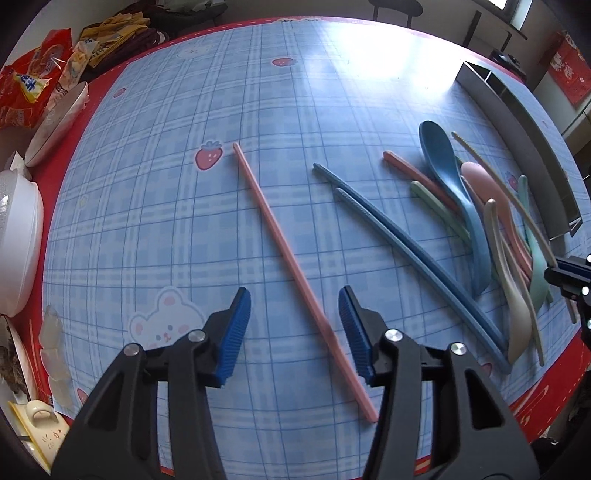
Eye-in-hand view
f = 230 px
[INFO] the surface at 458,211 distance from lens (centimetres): 14.6
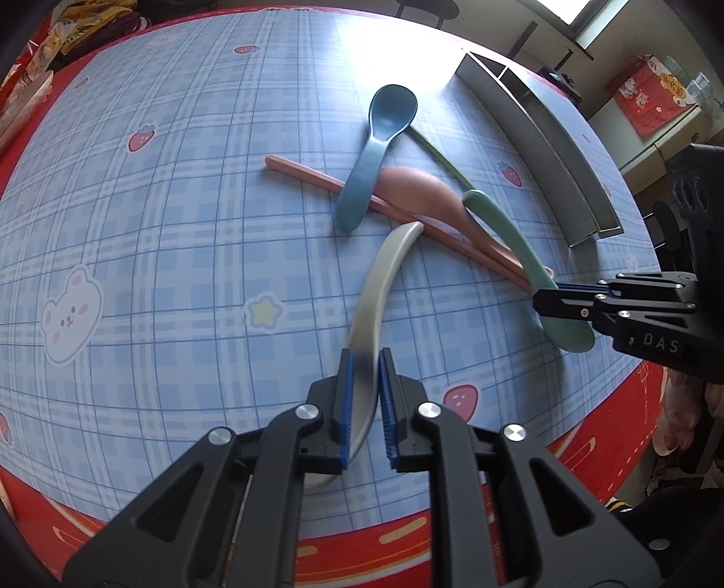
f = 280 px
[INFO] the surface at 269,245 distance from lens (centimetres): 14.3
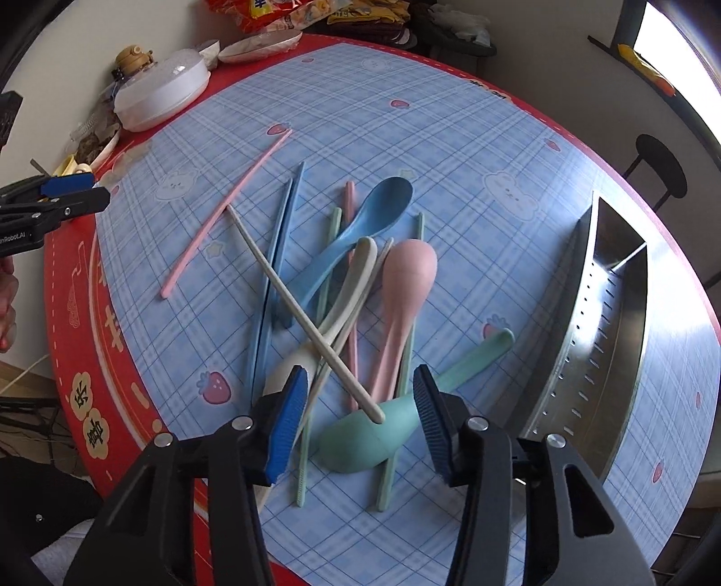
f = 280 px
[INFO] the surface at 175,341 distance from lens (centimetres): 18.8
